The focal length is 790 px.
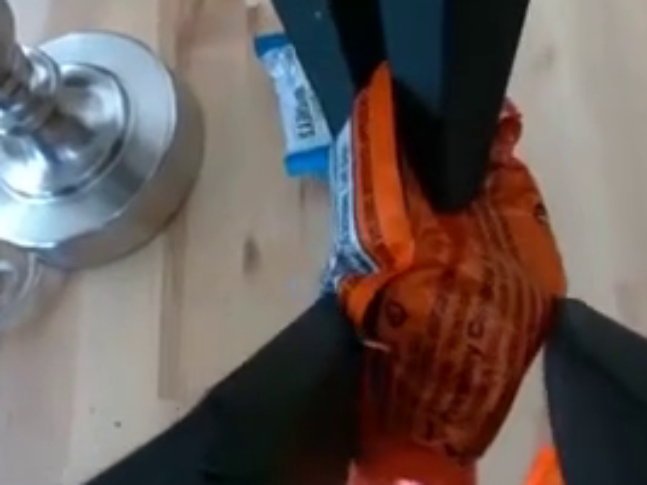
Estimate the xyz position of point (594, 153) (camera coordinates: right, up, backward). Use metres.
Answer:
(0.131, 0.043, -0.368)

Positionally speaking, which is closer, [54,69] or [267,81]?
[54,69]

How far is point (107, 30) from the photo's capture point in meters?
0.477

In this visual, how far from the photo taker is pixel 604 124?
1.220 feet

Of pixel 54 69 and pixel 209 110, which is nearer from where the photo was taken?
pixel 54 69

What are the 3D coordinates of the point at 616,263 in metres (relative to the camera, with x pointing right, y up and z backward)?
(0.134, -0.009, -0.349)

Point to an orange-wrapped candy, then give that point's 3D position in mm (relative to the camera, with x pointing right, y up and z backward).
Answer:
[447, 270], at (15, -3, -97)

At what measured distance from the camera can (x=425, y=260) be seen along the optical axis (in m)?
0.096

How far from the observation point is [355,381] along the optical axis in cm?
9.9

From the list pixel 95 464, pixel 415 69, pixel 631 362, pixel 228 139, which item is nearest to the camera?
pixel 631 362

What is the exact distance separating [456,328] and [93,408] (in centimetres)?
33.4

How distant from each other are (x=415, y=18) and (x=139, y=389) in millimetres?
324

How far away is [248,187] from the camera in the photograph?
414 millimetres

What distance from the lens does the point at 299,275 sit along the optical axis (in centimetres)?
38.9

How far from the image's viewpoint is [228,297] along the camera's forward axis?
39.6cm

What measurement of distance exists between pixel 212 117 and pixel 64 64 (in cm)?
8.2

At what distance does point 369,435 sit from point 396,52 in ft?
0.163

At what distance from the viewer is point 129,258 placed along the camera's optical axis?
41.9cm
